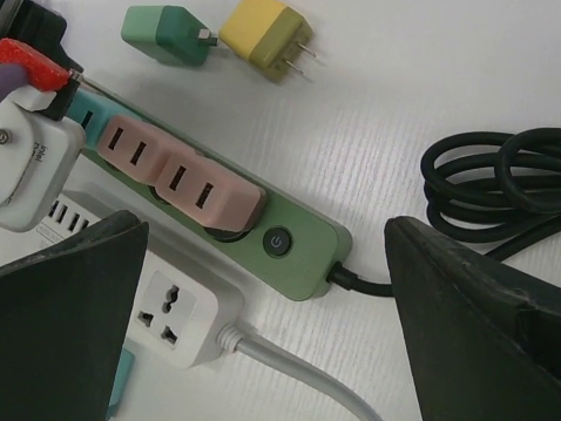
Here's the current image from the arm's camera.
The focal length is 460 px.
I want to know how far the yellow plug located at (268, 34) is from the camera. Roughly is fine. Its depth is about 276 mm.
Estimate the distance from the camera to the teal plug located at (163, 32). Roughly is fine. The depth is 288 mm.
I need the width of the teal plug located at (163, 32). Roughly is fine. 58 mm wide.
